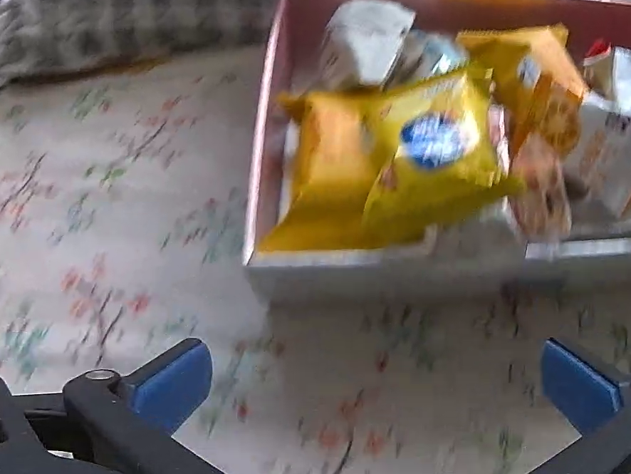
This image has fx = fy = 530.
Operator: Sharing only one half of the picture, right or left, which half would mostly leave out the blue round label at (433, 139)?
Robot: left
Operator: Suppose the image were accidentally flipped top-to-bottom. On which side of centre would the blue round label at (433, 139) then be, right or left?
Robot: right
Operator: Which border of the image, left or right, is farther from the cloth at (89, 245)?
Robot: right
